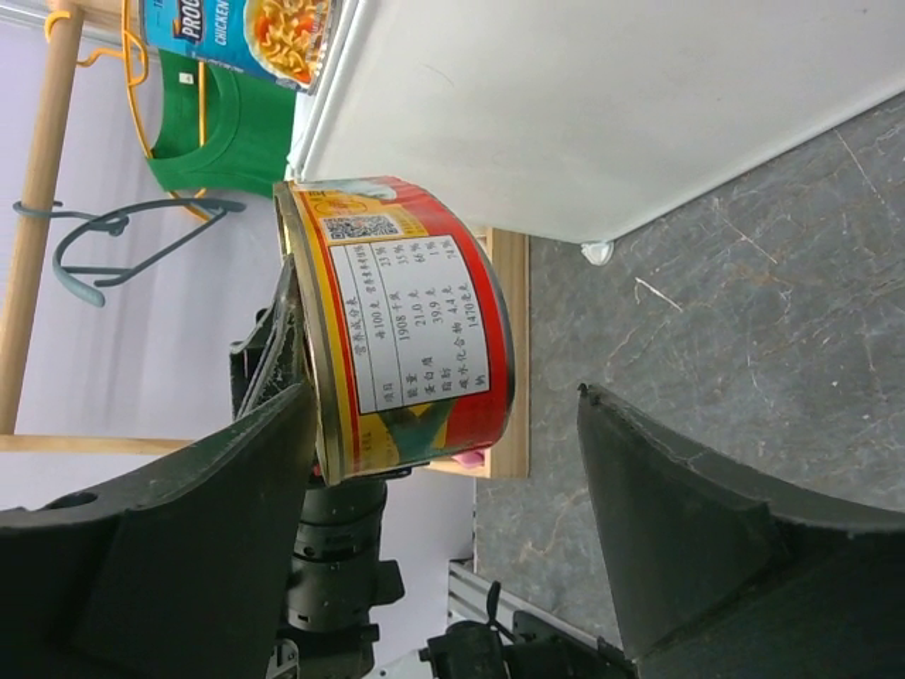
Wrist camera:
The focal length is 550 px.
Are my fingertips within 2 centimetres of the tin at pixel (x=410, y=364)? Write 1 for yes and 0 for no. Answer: 0
